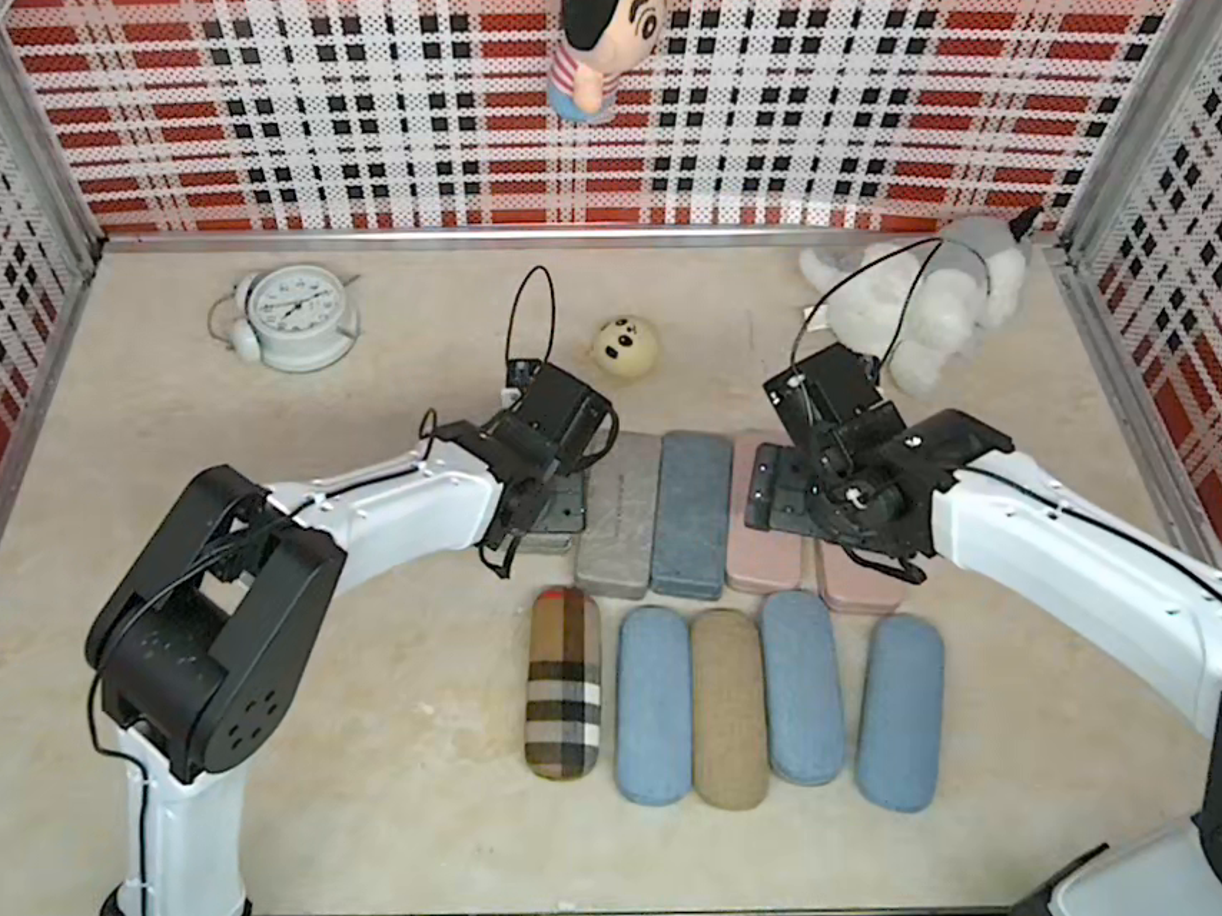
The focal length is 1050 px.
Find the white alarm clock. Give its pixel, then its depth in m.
(291, 318), 1.109 m
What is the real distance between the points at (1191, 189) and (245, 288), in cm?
99.3
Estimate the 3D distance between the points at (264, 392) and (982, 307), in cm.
76.2
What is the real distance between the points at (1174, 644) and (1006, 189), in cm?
86.0
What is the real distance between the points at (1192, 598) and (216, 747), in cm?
46.3
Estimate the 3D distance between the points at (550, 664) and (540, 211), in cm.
58.9
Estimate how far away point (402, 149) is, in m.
1.202
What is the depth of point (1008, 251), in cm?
110.2
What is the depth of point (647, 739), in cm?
83.1
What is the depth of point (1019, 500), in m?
0.567
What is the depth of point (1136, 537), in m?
0.529
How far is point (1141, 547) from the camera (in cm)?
52.0
